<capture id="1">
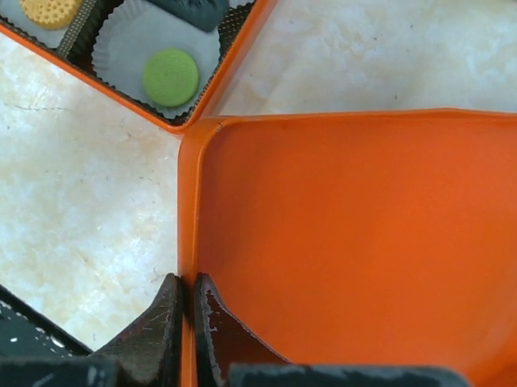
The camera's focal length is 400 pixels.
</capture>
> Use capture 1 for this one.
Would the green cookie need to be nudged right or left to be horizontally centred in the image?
right
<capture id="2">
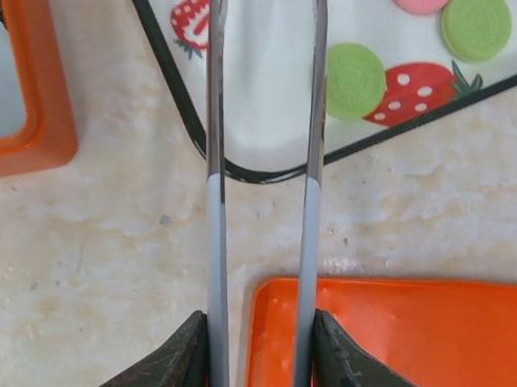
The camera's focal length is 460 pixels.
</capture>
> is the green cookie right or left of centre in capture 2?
right
